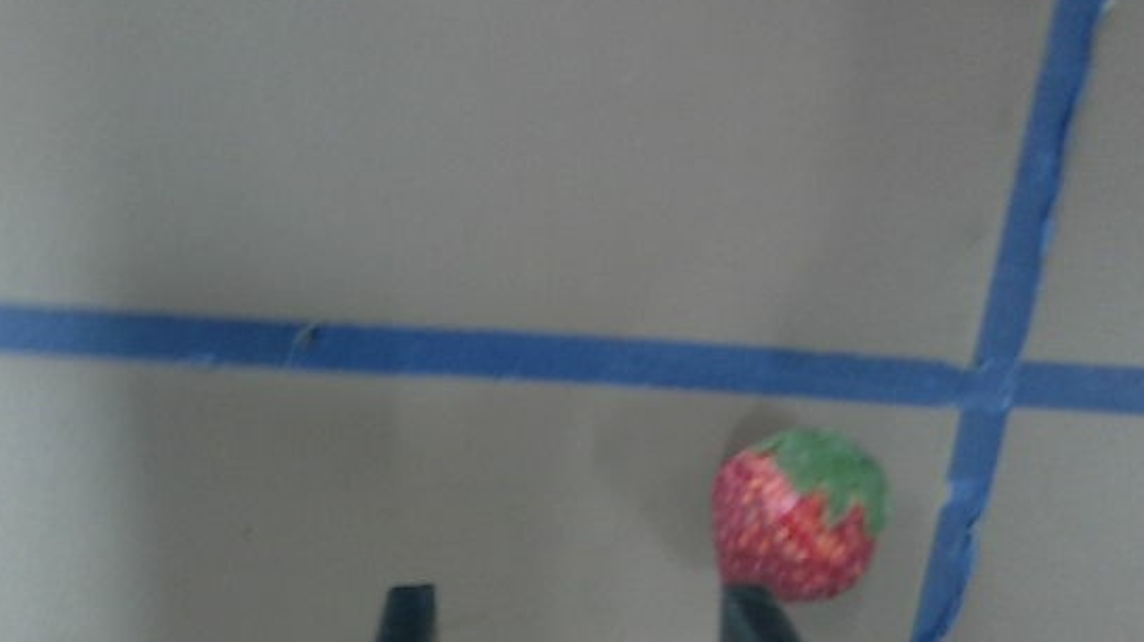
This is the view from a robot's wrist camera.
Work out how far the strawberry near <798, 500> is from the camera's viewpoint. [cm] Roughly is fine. From the lens, the strawberry near <798, 500> is about 18 centimeters away.
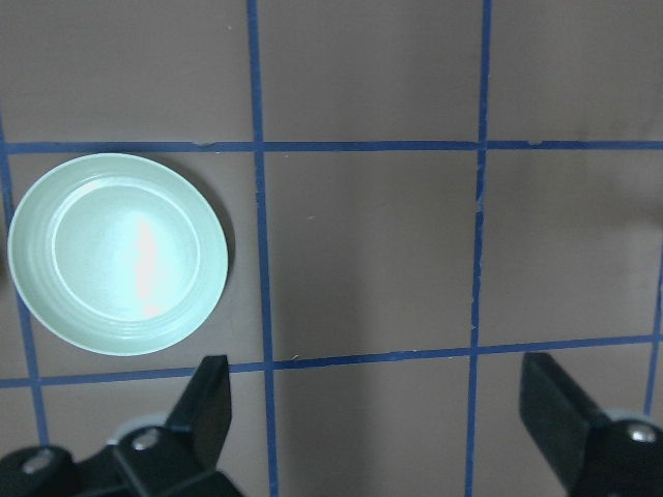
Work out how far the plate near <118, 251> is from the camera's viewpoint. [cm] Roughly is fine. From the lens, the plate near <118, 251> is about 48 centimeters away.
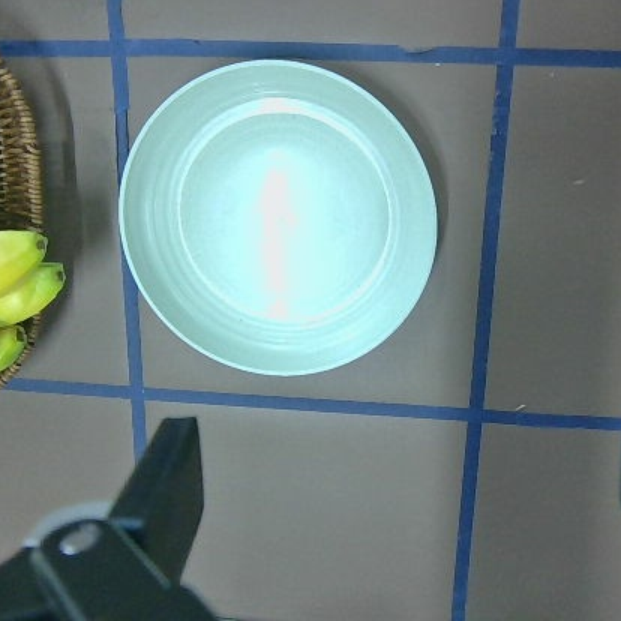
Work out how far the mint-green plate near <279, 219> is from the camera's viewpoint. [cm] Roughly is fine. From the lens, the mint-green plate near <279, 219> is about 45 centimeters away.
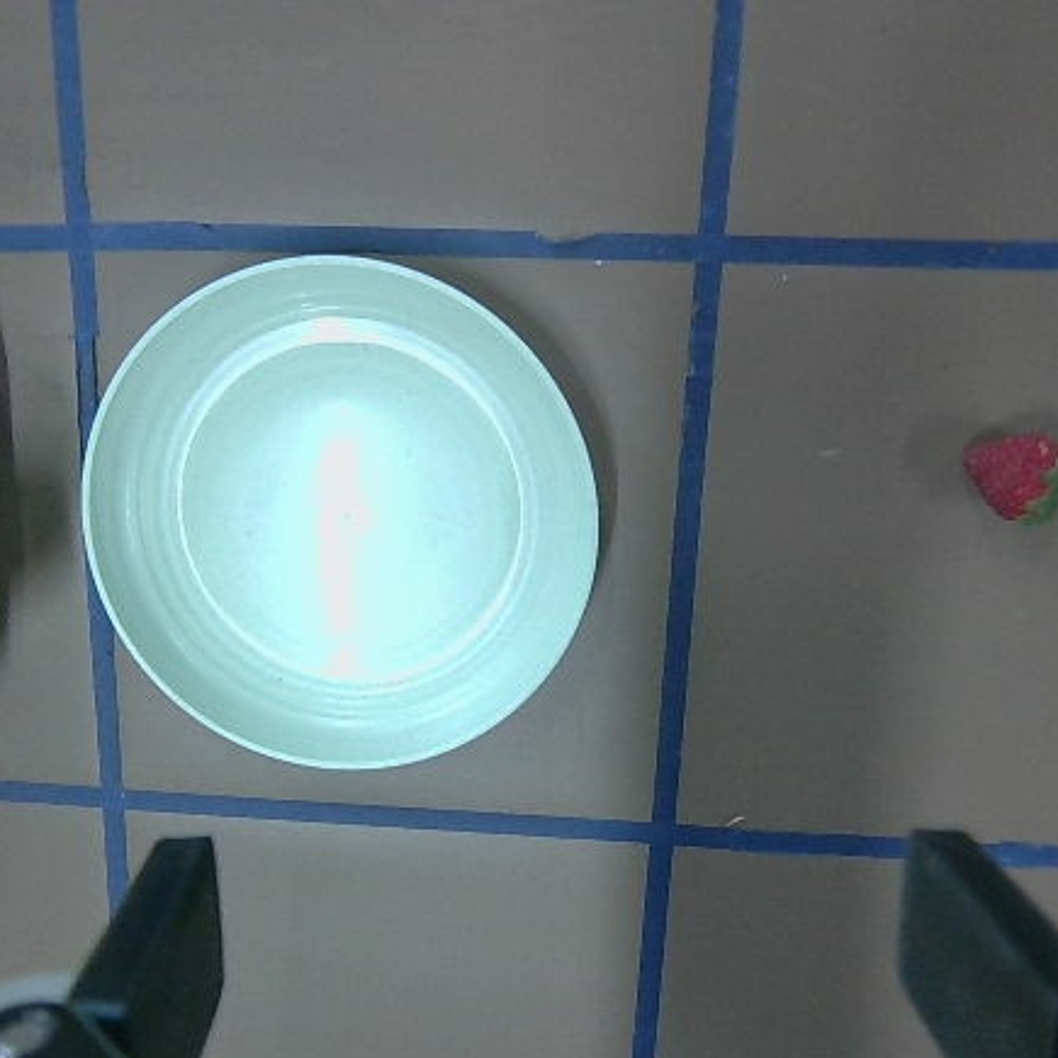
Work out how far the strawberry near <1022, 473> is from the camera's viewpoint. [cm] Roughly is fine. From the lens, the strawberry near <1022, 473> is about 40 centimeters away.
